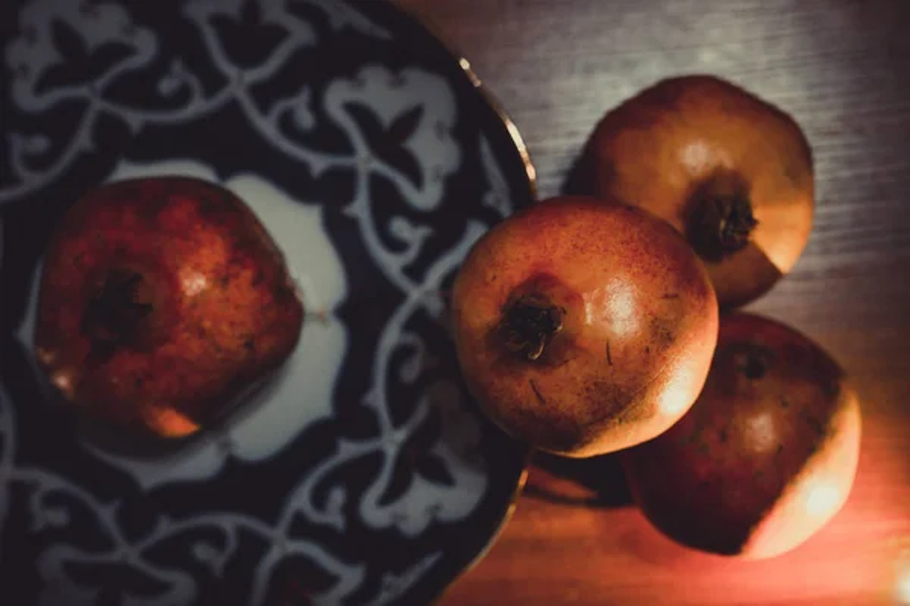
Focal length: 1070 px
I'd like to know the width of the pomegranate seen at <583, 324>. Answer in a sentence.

Measured across, the pomegranate seen at <583, 324> comes to 4 in.

